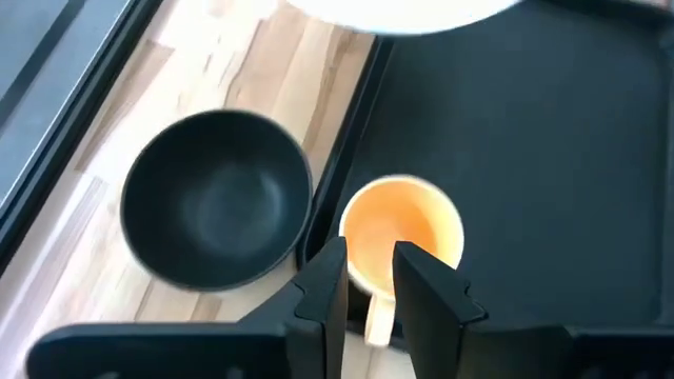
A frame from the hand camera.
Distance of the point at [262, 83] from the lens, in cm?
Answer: Looks like 38.9 cm.
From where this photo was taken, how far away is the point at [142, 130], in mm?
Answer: Maybe 369 mm.
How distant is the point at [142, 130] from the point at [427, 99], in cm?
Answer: Around 31.5 cm, point to point.
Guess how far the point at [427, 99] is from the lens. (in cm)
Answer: 38.2 cm, roughly.
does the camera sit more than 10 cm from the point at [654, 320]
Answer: yep
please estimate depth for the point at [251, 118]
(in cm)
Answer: Estimated at 29.3 cm.
